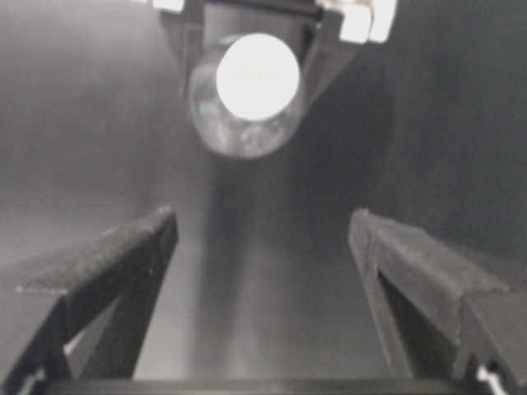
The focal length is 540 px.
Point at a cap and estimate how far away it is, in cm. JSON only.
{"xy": [257, 76], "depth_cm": 22.4}
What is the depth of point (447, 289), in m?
0.091
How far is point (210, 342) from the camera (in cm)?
37.3
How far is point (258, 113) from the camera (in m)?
0.232
